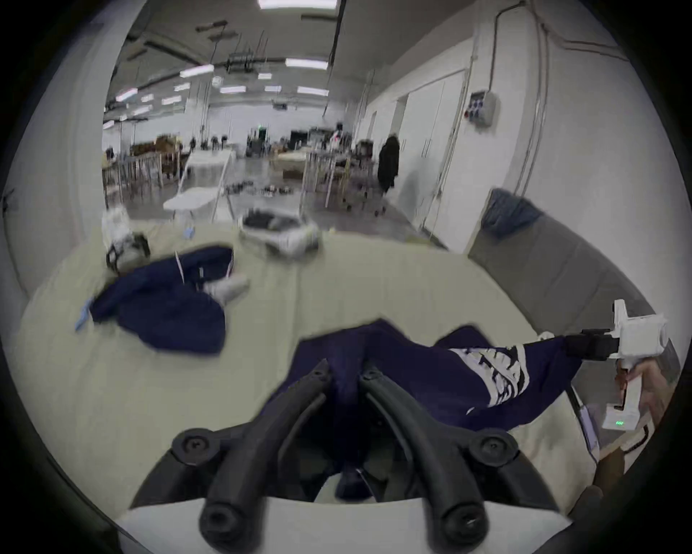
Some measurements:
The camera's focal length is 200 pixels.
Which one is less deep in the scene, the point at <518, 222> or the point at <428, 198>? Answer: The point at <518, 222>.
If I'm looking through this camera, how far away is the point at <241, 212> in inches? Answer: 82.1 inches.
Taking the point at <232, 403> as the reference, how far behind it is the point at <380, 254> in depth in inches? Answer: 19.5 inches.
